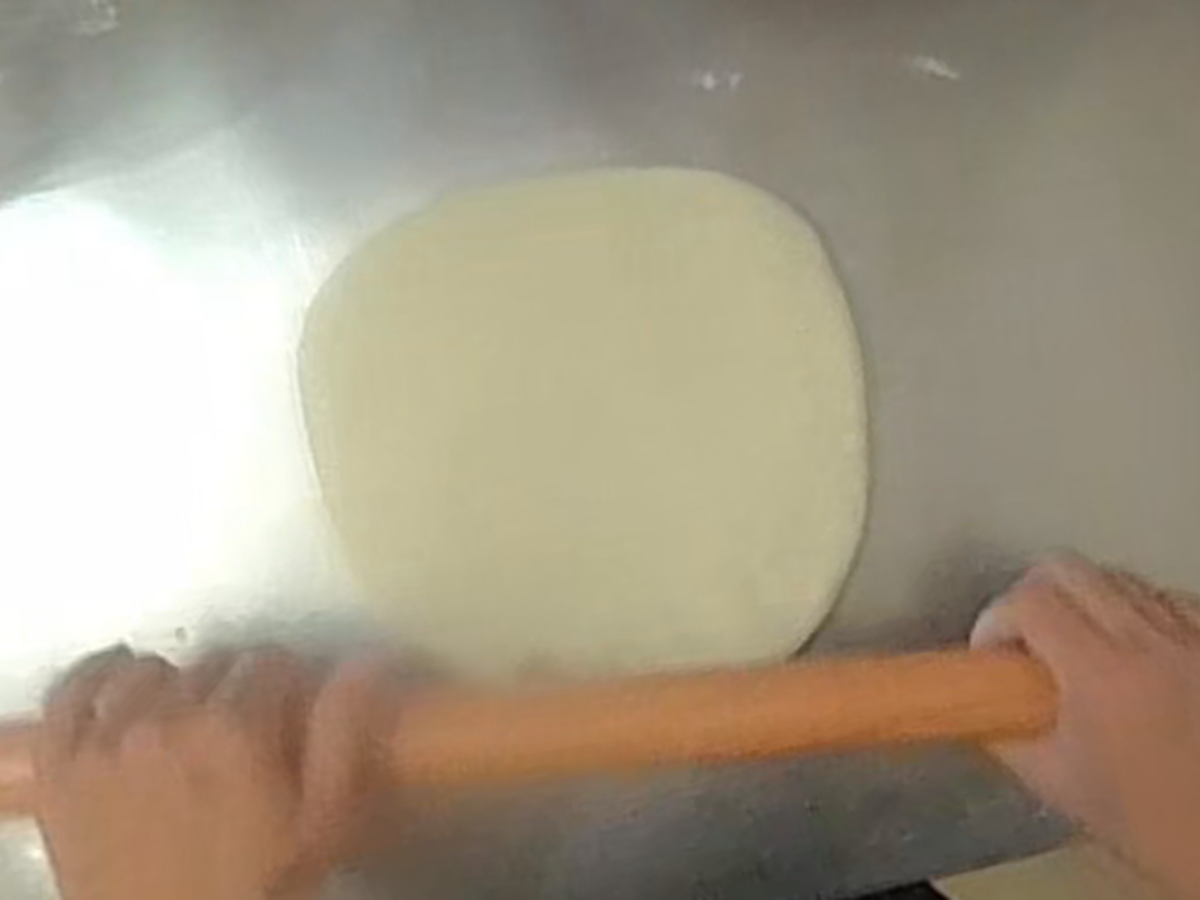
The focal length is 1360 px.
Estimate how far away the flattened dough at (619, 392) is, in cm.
55.9
